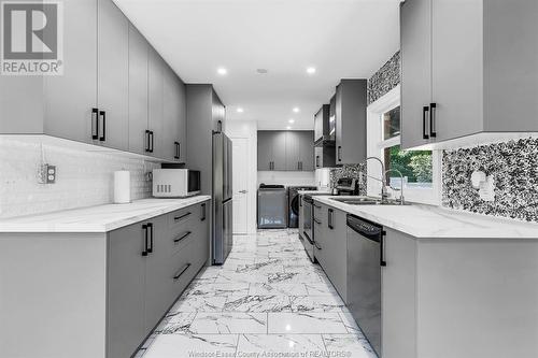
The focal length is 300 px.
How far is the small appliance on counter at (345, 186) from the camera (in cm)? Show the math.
Opposite edges: (334, 188), (359, 188)
Real size ≈ 32.5 cm
Size in the image = 359 - 334 = 25 px
Distance from the camera = focal length * real size / size in the image = 300 * 32.5 / 25 = 390.0 cm
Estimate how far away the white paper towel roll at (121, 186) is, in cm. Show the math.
Opposite edges: (121, 170), (122, 203)
Real size ≈ 27.6 cm
Size in the image = sqrt((122 - 121)^2 + (203 - 170)^2) = 33 px
Distance from the camera = focal length * real size / size in the image = 300 * 27.6 / 33 = 250.9 cm
